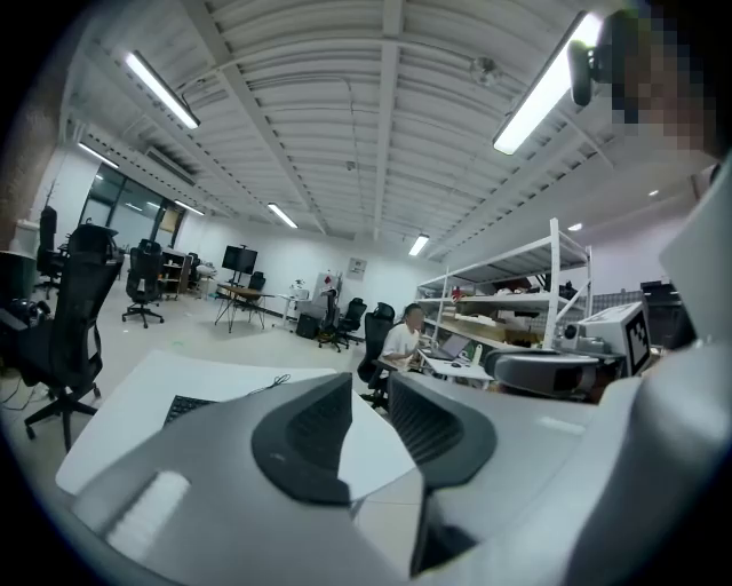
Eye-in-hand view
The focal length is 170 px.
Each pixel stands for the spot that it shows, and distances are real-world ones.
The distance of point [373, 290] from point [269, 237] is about 359 centimetres.
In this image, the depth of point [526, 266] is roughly 150 centimetres.
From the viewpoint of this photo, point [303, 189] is 300 centimetres away.
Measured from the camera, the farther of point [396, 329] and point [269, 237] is point [269, 237].
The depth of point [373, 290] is 463 centimetres.
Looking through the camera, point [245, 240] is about 469 centimetres away.
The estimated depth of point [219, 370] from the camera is 49 centimetres.
